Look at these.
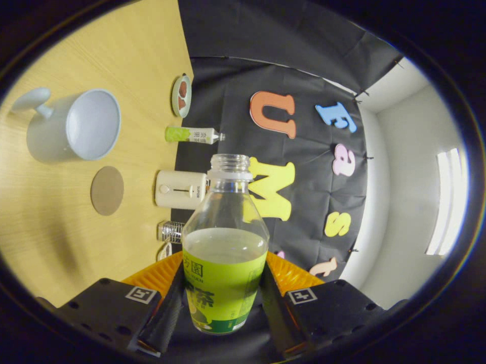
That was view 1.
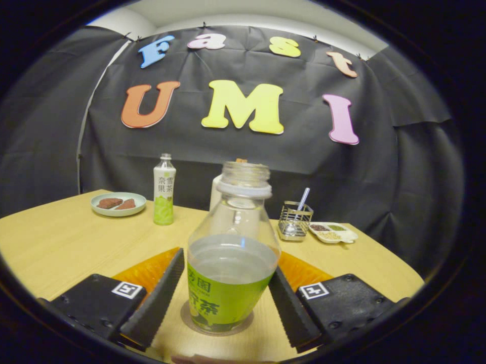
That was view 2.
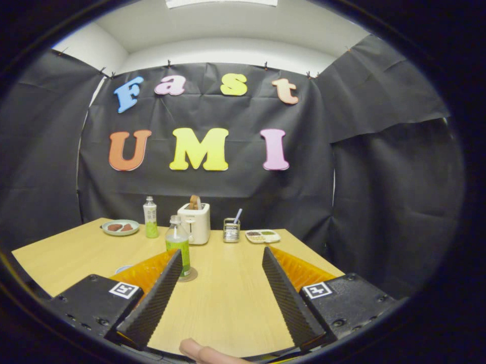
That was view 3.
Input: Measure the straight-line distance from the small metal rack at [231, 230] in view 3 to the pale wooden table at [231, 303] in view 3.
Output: around 447 mm
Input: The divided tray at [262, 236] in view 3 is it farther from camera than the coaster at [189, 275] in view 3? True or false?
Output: true
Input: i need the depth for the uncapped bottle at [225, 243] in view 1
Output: around 89 mm
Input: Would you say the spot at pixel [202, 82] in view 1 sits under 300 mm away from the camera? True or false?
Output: false
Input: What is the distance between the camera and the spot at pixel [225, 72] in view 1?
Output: around 831 mm
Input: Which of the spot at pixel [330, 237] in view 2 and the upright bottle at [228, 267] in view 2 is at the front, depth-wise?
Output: the upright bottle at [228, 267] in view 2
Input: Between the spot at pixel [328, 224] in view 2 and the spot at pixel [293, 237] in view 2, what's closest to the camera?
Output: the spot at pixel [293, 237] in view 2
